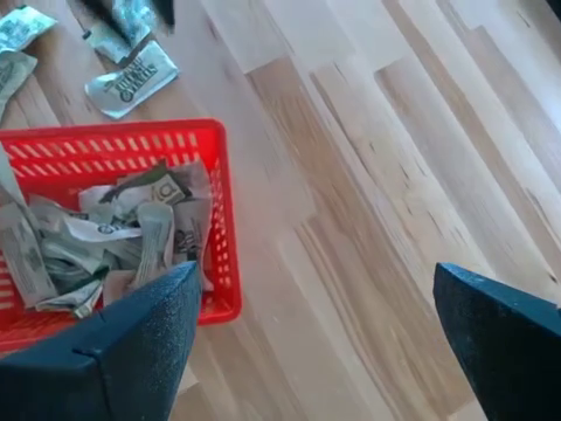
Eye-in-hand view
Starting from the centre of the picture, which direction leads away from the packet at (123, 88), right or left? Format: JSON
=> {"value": "right"}
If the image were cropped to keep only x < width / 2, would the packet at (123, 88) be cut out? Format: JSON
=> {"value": "no"}
